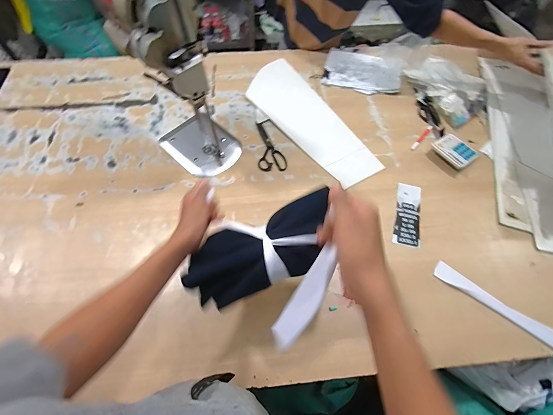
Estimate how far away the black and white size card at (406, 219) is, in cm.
82.1
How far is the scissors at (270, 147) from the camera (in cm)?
93.8
